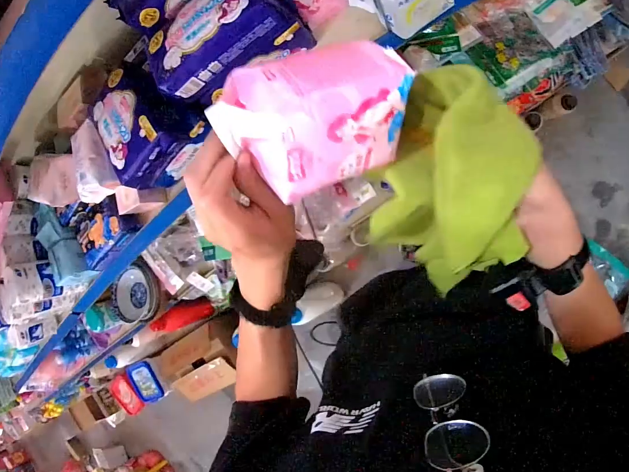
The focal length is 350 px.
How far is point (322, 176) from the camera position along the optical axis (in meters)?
0.23

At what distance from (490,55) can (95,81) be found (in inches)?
29.11

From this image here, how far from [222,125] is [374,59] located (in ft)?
0.34

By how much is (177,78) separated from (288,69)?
245 mm

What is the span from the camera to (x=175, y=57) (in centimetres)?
35.1

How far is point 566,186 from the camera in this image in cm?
106.7

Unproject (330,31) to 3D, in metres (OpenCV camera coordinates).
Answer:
(0.017, -0.284, 0.430)

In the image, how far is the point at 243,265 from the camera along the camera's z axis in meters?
0.30

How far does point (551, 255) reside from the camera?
26.0cm

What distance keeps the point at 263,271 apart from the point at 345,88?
16.5 cm

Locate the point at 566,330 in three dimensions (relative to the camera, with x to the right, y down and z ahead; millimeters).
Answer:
(264, 103, 292)

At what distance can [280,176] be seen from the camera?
8.83 inches

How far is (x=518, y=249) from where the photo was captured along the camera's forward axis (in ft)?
0.84

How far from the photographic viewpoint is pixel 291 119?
186 mm

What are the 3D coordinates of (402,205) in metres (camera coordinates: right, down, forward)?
(0.068, -0.024, 0.266)

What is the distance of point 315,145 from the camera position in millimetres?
206
